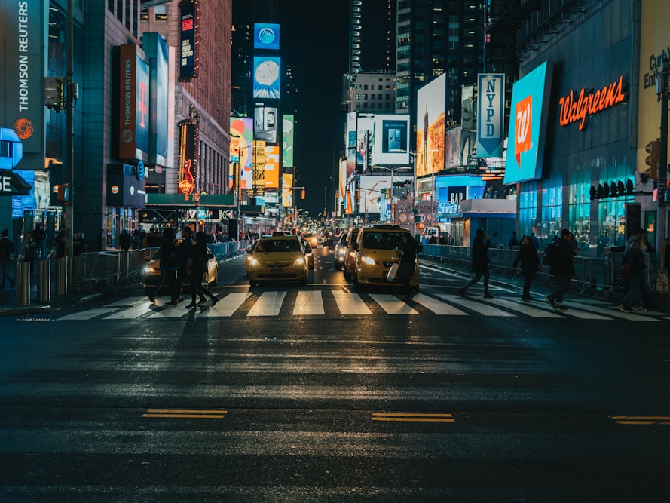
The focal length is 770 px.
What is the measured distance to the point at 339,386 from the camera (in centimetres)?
894

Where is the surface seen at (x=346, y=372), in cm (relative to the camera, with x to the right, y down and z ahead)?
(15, 155, 985)

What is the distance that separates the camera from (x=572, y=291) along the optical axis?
81.4 feet

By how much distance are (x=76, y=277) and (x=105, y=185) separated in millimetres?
31817

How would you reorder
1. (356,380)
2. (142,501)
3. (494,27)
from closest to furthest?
(142,501), (356,380), (494,27)

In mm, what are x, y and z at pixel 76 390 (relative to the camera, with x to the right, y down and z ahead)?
(-2889, 1550, 8538)

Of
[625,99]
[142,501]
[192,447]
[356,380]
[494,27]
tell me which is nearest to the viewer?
[142,501]

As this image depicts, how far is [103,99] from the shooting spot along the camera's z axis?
51110 millimetres

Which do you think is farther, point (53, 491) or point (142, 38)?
point (142, 38)

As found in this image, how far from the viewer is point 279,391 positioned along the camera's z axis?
8587 millimetres

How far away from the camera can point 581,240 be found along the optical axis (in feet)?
143

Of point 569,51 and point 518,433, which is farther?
point 569,51

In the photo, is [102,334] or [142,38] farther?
[142,38]

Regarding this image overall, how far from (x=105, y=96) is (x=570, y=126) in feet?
99.1

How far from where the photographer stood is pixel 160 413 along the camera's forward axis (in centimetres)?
749

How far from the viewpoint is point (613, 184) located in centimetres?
3581

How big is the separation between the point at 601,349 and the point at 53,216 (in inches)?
1538

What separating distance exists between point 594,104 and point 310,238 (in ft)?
121

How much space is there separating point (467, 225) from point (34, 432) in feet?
191

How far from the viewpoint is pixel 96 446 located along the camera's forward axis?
20.7 feet

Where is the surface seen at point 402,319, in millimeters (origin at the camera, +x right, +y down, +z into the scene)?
(1390, 1406, 15907)

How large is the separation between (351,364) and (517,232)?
49.7m

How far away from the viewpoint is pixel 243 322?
15.2m
